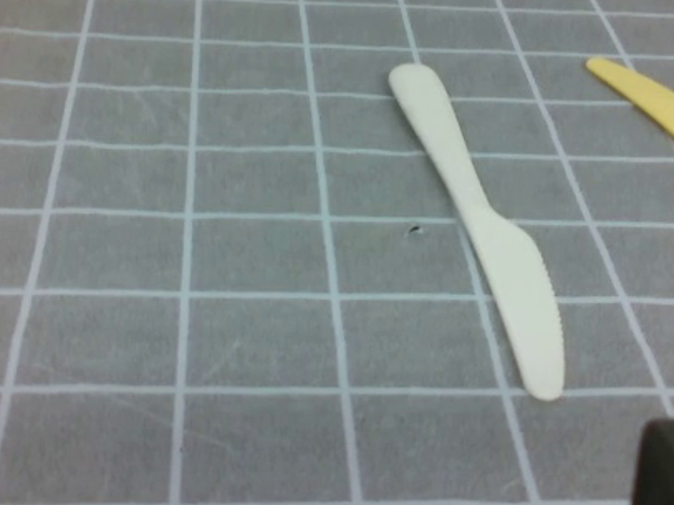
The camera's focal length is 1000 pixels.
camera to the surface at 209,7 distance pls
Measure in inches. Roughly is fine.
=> Estimated at 18in.
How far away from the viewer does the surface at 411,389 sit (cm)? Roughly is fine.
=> 31cm, roughly.
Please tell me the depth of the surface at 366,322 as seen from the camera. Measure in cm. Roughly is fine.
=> Roughly 33cm.
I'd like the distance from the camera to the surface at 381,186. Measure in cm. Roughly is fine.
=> It's roughly 38cm from the lens.
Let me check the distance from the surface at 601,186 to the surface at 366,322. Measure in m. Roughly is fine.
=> About 0.12m.
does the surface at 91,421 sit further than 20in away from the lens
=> No
